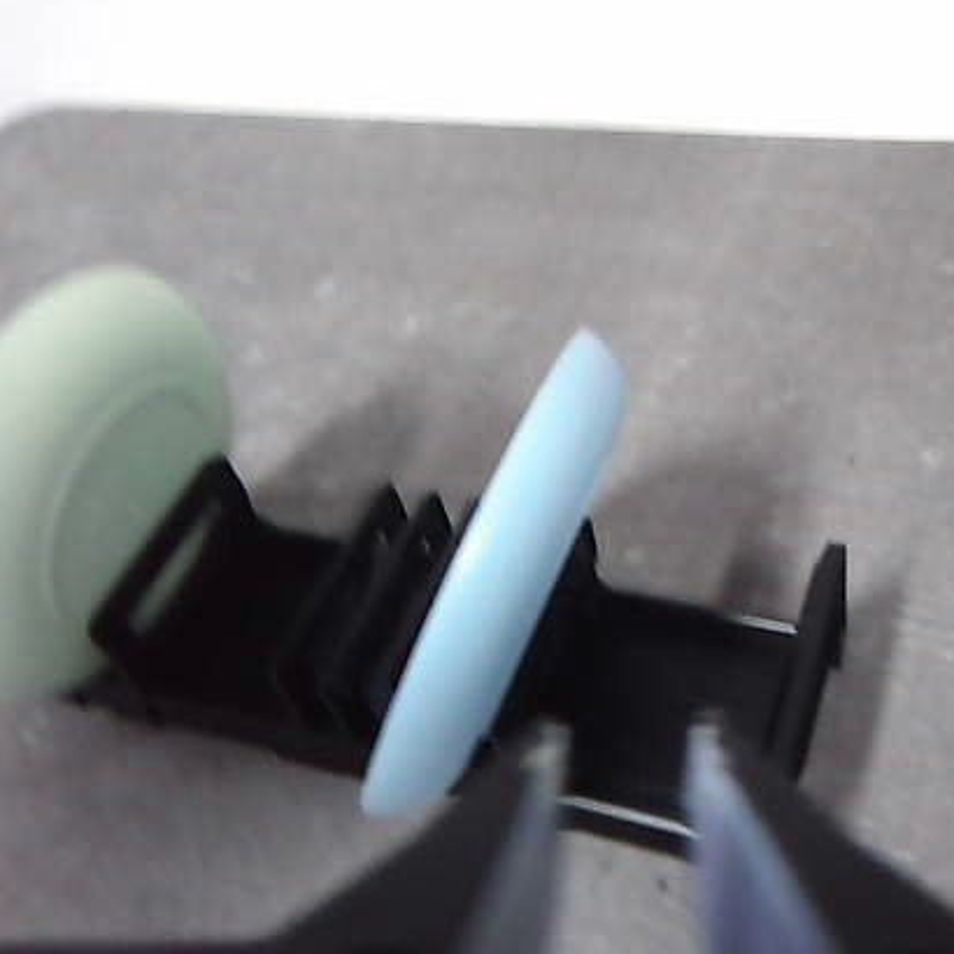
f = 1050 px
From the image, estimate how long the blue plate seen at (496, 594) really is.
about 17.7 cm
Which one is farther, camera-wise: the rack or the green plate seen at (54, 508)?
the rack
distance from the blue plate seen at (496, 594) to the green plate seen at (54, 508)?
about 20.6 cm
